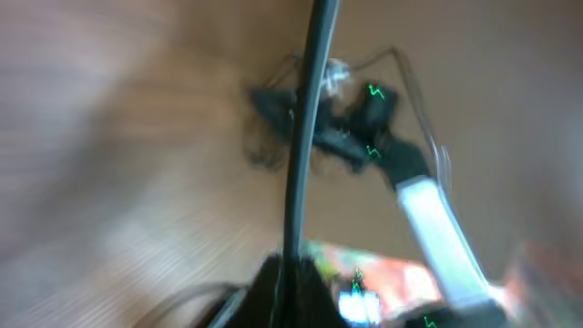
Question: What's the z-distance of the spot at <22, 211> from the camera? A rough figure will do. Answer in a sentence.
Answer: Judging by eye, the spot at <22, 211> is 21 cm from the camera.

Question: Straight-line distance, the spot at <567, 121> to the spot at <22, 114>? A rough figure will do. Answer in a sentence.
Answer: The vector from the spot at <567, 121> to the spot at <22, 114> has a length of 99 cm.

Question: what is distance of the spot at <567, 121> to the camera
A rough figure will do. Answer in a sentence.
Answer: The spot at <567, 121> has a depth from the camera of 71 cm.

